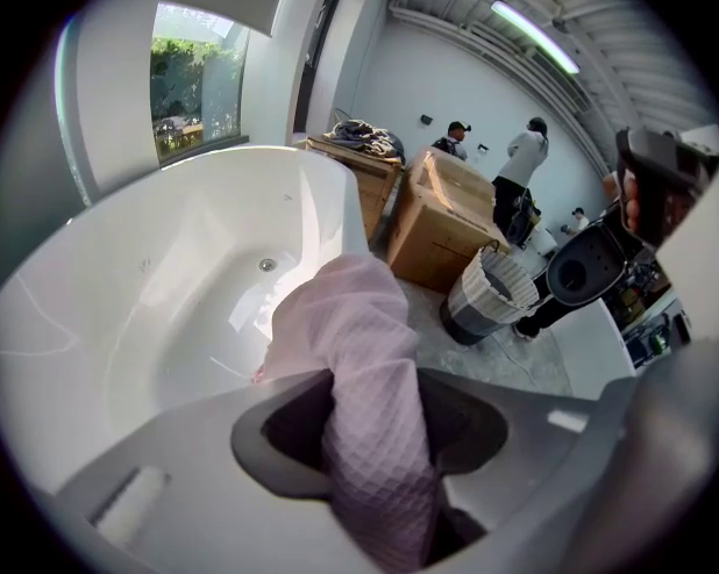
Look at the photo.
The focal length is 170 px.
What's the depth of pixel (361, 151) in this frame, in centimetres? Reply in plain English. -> Pixel (361, 151) has a depth from the camera of 75.4 centimetres.
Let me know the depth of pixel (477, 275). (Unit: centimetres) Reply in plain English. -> Pixel (477, 275) lies at roughly 59.5 centimetres from the camera.
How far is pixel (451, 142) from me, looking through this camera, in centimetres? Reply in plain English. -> The z-distance from the camera to pixel (451, 142) is 140.0 centimetres.
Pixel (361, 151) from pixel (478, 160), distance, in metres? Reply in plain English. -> A straight line from pixel (361, 151) to pixel (478, 160) would be 2.882 metres long.
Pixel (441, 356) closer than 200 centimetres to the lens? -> Yes
